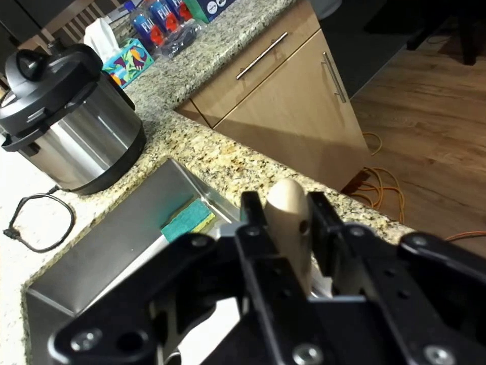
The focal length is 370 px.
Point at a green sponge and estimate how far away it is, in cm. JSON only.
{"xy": [189, 221], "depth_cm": 80.5}
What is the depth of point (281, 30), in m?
1.044
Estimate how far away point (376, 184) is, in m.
1.494
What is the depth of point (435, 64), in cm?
173.1
